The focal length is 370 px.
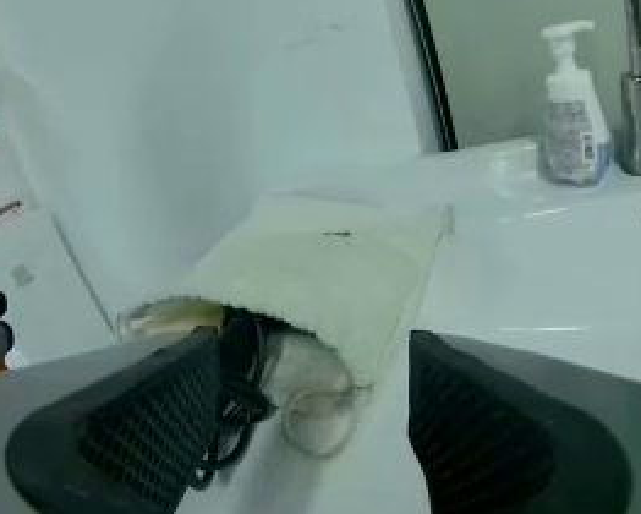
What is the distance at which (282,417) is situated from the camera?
0.852 feet

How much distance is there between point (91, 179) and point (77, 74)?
0.258 m

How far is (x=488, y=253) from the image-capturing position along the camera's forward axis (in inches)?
14.83

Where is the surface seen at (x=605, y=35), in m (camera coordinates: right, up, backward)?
(0.427, 0.291, -0.399)

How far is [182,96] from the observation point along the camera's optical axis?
554 millimetres

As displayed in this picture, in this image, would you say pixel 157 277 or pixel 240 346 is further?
pixel 157 277

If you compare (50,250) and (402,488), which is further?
(50,250)

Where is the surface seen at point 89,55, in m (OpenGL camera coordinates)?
(-0.475, 0.383, -0.589)

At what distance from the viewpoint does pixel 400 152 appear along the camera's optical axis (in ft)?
1.547

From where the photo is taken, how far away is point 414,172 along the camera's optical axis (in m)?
0.464

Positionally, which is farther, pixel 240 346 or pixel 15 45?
pixel 15 45

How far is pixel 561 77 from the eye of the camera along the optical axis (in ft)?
0.978

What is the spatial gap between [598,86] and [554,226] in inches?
11.33

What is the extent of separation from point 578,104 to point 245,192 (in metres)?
0.492

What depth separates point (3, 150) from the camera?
0.853 m

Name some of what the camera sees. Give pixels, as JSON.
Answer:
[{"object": "cord", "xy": [243, 397]}]

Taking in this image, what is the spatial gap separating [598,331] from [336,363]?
0.274 m

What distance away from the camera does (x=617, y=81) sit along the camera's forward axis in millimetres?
428
